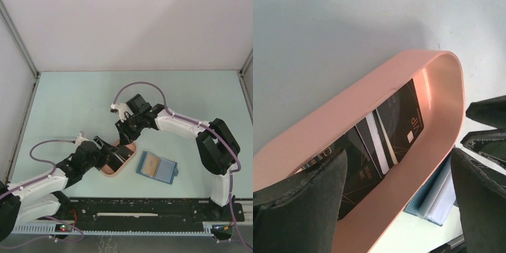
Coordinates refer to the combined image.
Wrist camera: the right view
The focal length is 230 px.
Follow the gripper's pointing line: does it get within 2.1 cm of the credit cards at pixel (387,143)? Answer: no
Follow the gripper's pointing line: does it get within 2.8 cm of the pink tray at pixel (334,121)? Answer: no
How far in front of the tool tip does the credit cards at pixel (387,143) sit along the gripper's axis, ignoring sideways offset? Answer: 34 mm ahead.
